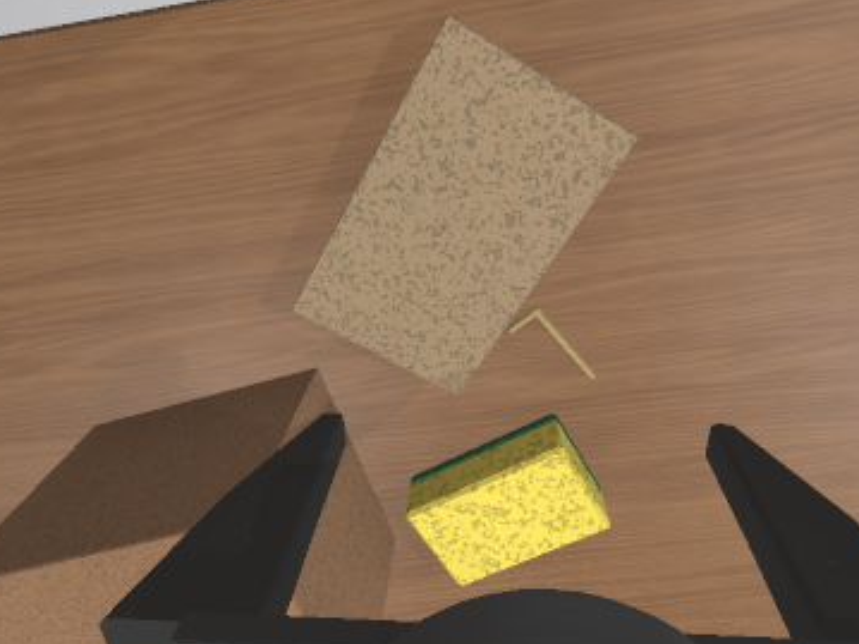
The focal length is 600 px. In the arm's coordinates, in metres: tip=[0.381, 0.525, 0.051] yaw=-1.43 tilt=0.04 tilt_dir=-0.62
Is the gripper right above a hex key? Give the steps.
Hex key: pixel (556, 333)
Going straight down, the gripper lands at: (509, 307)
Offset right in the picture ≈ 0.024 m
Offset up in the picture ≈ -0.026 m
Picture right, in the arm's axes = (cos(yaw), sin(yaw)) = (cos(-1.43), sin(-1.43)) = (0.140, -0.990)
Picture up, in the arm's axes = (-sin(yaw), cos(yaw)) = (0.990, 0.140)
Move = offset right × picture right + offset up × picture up = 0.024 × (0.140, -0.990) + (-0.026) × (0.990, 0.140) = (-0.022, -0.027) m
New position = tip + move = (0.381, 0.525) + (-0.022, -0.027) = (0.359, 0.498) m
Distance to move = √((-0.022)² + (-0.027)²) = 0.035 m
Lined up (within 0.02 m)? 0.035 ≥ 0.02, so no
